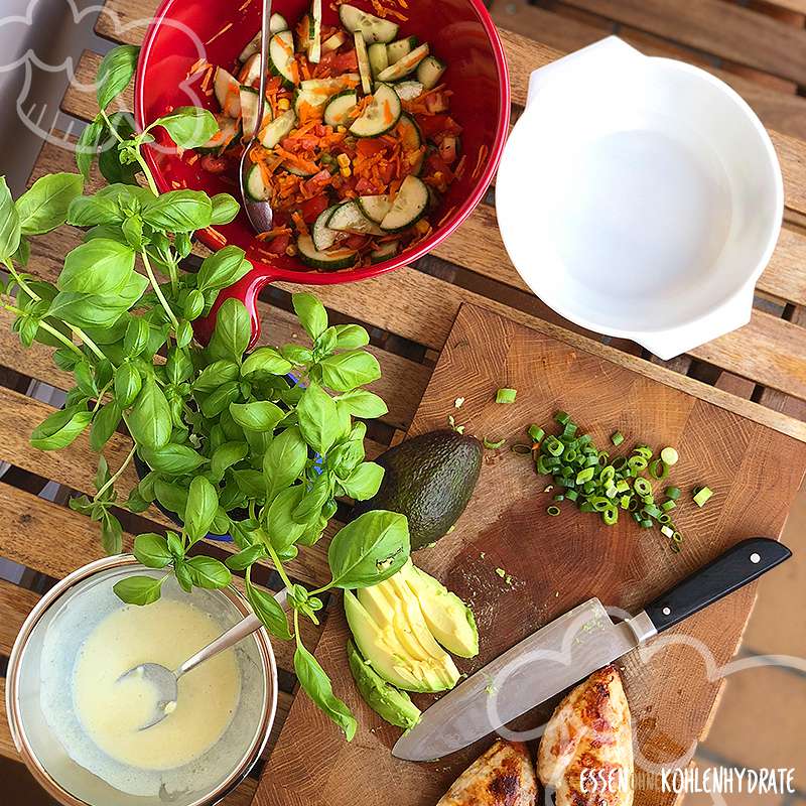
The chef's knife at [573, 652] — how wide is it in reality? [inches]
Approx. 1.8 inches
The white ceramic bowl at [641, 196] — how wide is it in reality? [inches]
Approx. 7.9 inches
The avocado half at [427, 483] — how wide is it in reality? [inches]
Approx. 2.6 inches
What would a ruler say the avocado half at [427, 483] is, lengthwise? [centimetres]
Approx. 9.6 centimetres
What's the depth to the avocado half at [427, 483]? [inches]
Approx. 35.9 inches
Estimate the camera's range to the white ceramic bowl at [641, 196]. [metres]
Approx. 0.956 metres
